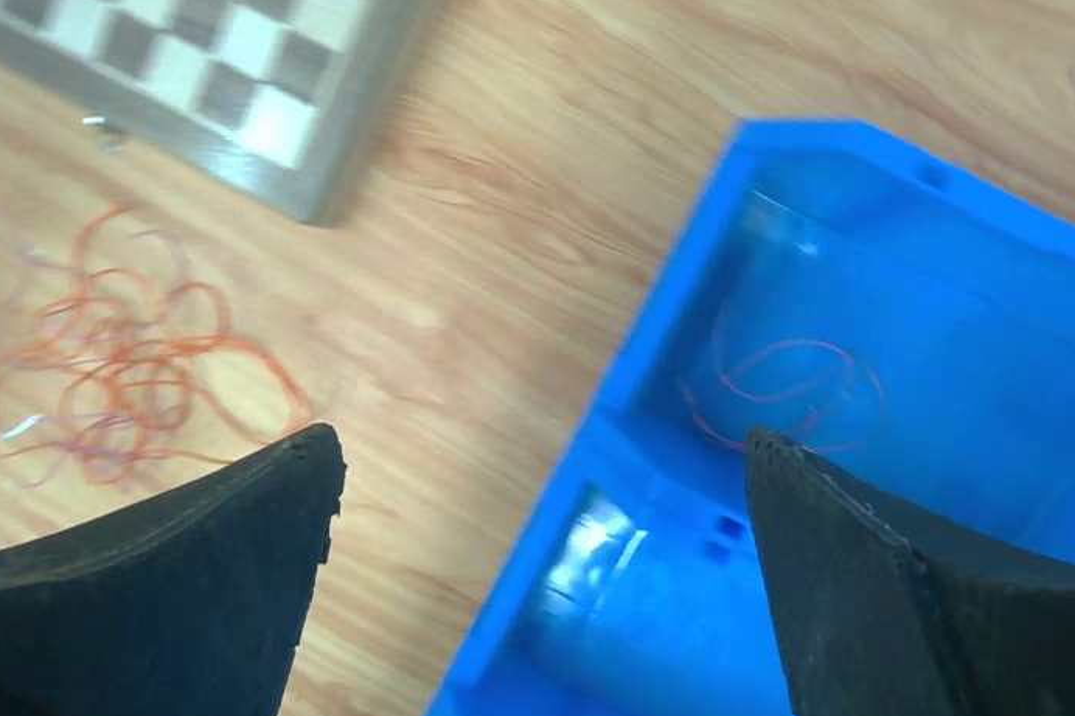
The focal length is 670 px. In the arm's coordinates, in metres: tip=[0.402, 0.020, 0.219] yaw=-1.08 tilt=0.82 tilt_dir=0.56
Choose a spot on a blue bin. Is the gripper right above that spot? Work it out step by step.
Blue bin: pixel (1032, 420)
Spot straight below the gripper: (586, 374)
Gap right in the image ≈ 0.221 m
Gap up in the image ≈ -0.022 m
Image right, in the arm's axes = (cos(yaw), sin(yaw)) = (cos(-1.08), sin(-1.08)) = (0.471, -0.882)
Image up, in the arm's axes = (-sin(yaw), cos(yaw)) = (0.882, 0.471)
Move = gap right · image right + gap up · image up = 0.221 · (0.471, -0.882) + (-0.022) · (0.882, 0.471) = (0.085, -0.205) m
New position = tip + move = (0.402, 0.020) + (0.085, -0.205) = (0.487, -0.185) m
Length of the move = √(0.085² + (-0.205)²) = 0.222 m
Lined up (within 0.02 m)? 0.222 ≥ 0.02, so no
